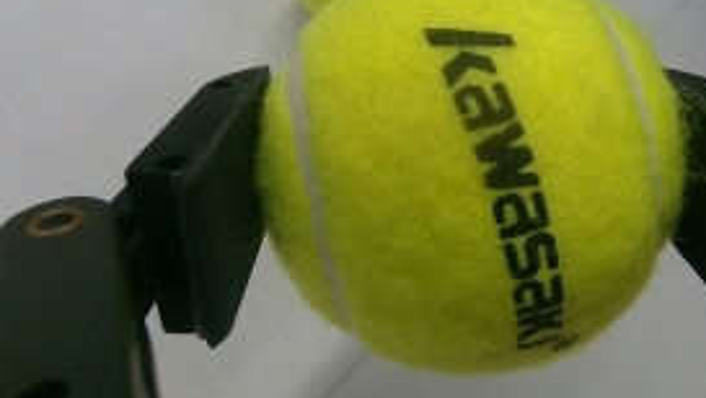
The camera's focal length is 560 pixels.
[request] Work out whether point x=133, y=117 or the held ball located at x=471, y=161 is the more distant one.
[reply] Looks like point x=133, y=117.
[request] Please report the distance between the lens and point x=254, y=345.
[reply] Roughly 0.178 m.
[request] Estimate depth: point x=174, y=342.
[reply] Estimated at 0.177 m.
